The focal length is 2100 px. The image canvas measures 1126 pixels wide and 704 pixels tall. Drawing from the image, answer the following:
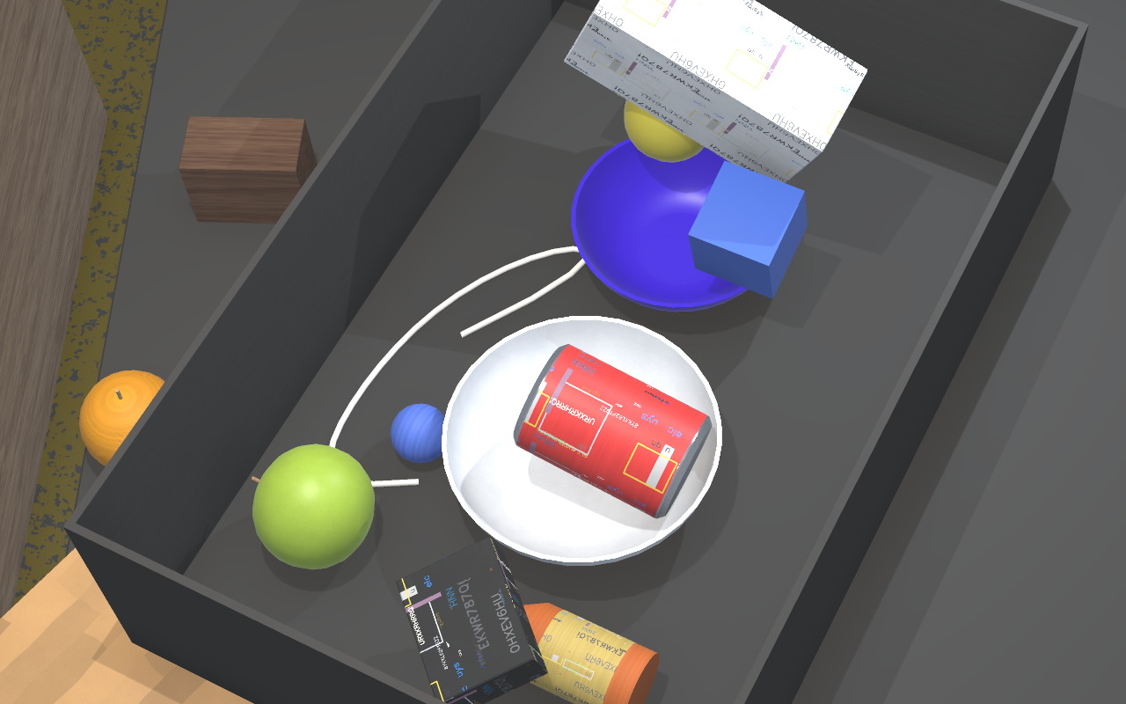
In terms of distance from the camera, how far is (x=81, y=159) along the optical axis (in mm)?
2395

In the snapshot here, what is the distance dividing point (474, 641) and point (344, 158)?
0.327 meters

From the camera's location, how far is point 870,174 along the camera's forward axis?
59.88 inches

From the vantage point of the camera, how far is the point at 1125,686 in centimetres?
131.5

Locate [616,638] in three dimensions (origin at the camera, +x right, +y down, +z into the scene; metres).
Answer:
(0.033, 0.177, 1.301)

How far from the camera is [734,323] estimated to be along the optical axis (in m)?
1.463

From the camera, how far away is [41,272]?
2258 mm

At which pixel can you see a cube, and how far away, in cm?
(749, 229), 137.5 cm

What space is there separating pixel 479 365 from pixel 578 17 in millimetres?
349

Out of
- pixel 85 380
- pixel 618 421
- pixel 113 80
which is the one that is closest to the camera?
pixel 618 421

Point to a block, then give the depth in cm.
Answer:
(244,166), 148.1 cm

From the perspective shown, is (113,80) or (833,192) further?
(113,80)

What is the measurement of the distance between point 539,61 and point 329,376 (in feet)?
1.008

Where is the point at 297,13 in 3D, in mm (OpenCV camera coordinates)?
(-206, -263, 1638)

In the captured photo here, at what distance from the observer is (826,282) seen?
147.6 centimetres

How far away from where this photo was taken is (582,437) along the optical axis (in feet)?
4.337

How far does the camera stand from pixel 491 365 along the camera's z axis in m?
1.406

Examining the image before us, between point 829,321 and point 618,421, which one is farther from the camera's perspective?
point 829,321

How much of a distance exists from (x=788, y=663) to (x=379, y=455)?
33.8 cm
